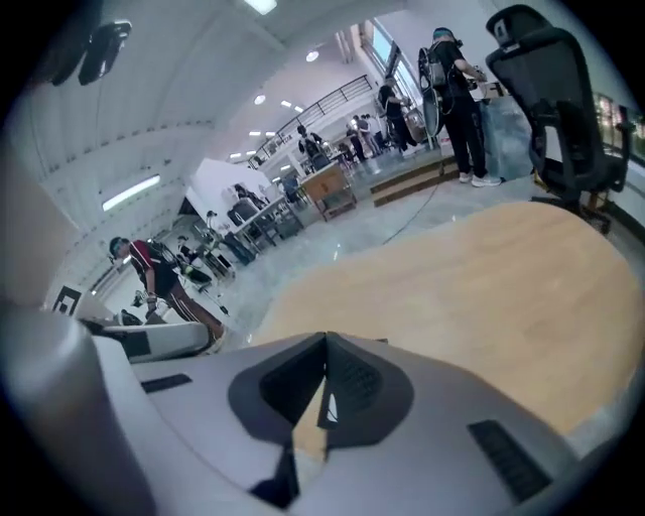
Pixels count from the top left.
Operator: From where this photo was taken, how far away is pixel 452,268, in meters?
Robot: The depth is 0.27 m.
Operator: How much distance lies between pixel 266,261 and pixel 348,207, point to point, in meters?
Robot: That's roughly 1.78 m.
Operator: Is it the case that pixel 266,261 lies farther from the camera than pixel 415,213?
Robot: yes
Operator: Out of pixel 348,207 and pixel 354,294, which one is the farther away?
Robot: It would be pixel 348,207.
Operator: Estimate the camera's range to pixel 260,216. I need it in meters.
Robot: That's 2.91 m.
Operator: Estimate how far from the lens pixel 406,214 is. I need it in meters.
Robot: It's roughly 1.44 m from the lens.
